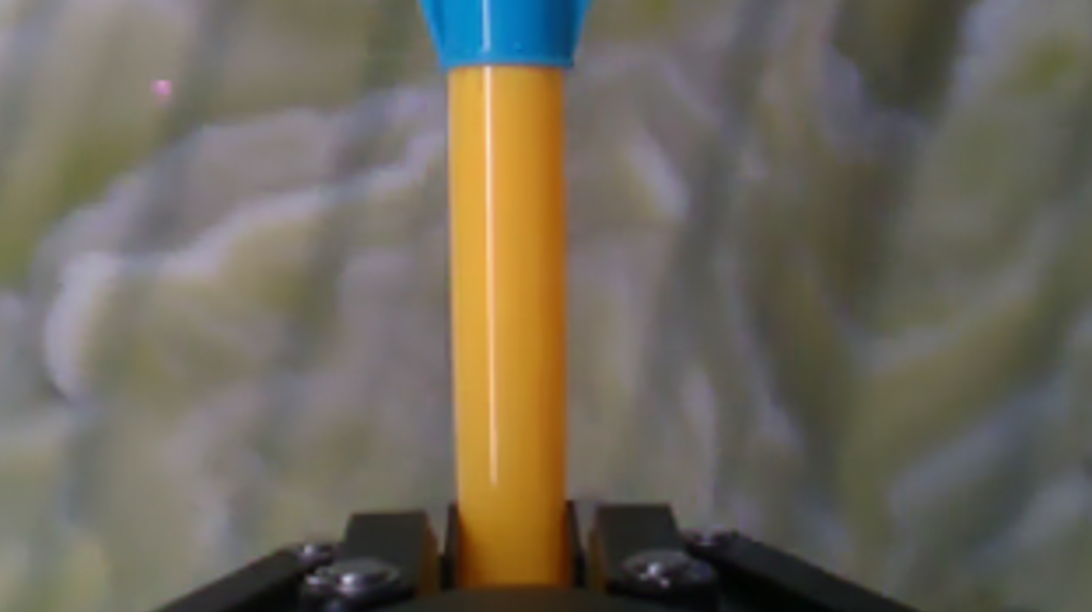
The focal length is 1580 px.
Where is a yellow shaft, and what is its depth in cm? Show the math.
Pixel: (509, 131)
Edge pixels: (455, 327), (564, 325)
Size in pixels = √((564 − 455)² + (327 − 325)²) = 109 px
True size ≈ 1.1 cm
Depth = focal length × true size / size in pixels = 1580 × 1.1 / 109 = 15.9 cm
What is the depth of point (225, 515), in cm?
35.2
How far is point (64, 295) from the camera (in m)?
0.358
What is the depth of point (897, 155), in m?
0.360
